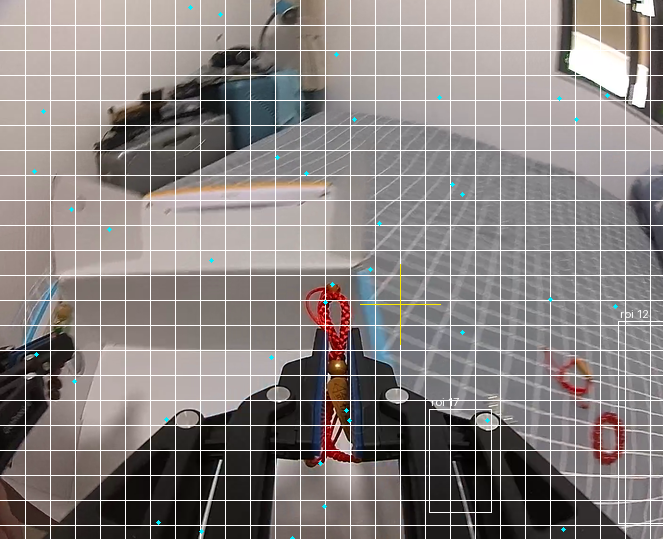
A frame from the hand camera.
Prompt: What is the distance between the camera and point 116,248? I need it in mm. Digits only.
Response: 355

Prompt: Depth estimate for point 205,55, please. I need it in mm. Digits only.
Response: 847

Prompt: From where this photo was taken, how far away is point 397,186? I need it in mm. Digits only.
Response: 719

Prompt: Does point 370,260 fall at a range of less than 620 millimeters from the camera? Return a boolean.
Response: True

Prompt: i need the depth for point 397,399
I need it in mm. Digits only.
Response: 70

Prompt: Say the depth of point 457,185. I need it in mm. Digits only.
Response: 753

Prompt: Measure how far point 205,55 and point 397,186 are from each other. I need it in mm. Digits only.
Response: 937

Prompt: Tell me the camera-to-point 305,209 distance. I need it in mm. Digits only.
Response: 468

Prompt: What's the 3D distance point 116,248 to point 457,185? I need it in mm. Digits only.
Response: 819

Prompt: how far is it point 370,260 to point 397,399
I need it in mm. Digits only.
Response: 403

